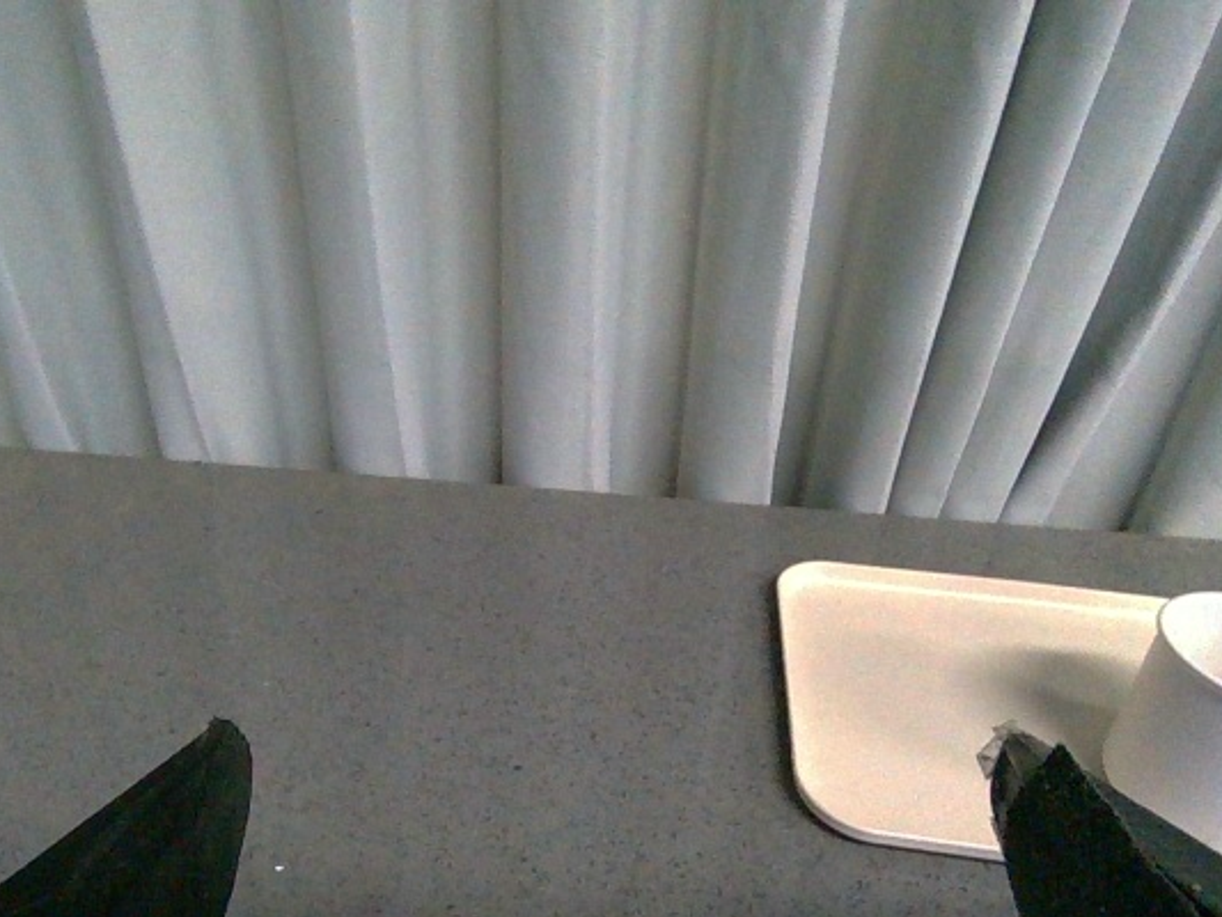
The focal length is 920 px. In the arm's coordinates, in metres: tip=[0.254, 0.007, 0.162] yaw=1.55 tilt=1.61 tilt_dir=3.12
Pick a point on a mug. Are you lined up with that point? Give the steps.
Mug: at (1186, 739)
Where the gripper would land if lowered straight down: below the picture
Offset right in the picture ≈ 0.246 m
Offset up in the picture ≈ 0.195 m
Picture right, in the arm's axes = (cos(yaw), sin(yaw)) = (cos(1.55), sin(1.55)) = (0.021, 1.000)
Picture up, in the arm's axes = (-sin(yaw), cos(yaw)) = (-1.000, 0.021)
Move = offset right × picture right + offset up × picture up = 0.246 × (0.021, 1.000) + 0.195 × (-1.000, 0.021) = (-0.190, 0.250) m
Goal = tip + move = (0.254, 0.007) + (-0.190, 0.250) = (0.064, 0.257) m
Length of the move = √((-0.190)² + 0.250²) = 0.314 m
Lined up (within 0.02 m)? 0.314 ≥ 0.02, so no
